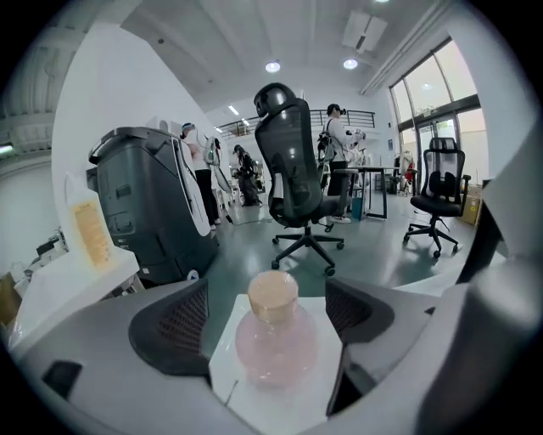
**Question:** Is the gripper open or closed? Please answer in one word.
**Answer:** Open

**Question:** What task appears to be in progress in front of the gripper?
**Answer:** The gripper appears to be positioned to grasp a stoppered container standing between its fingers.

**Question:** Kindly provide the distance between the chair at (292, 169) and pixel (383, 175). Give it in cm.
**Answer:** 159.8 centimetres

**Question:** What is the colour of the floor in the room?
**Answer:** Grey-green

